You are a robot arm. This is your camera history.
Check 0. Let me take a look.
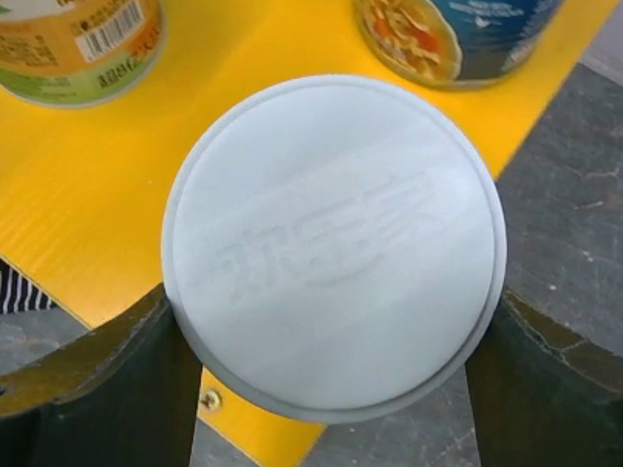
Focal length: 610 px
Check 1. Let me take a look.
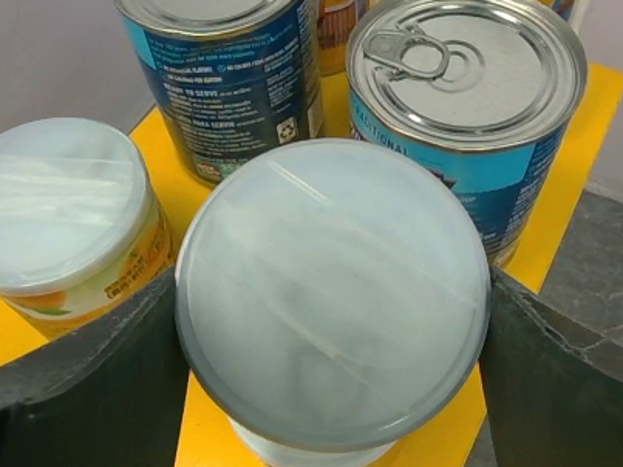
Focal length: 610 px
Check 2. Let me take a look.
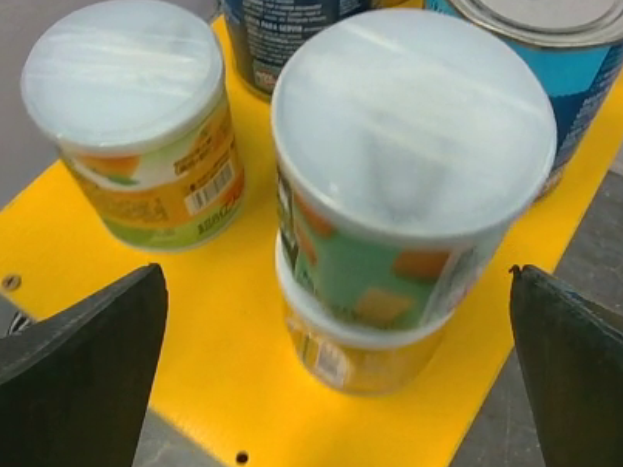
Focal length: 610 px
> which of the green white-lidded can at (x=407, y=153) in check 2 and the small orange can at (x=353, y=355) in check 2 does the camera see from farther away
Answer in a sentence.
The farther one is the small orange can.
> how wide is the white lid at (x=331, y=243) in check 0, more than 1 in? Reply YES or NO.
YES
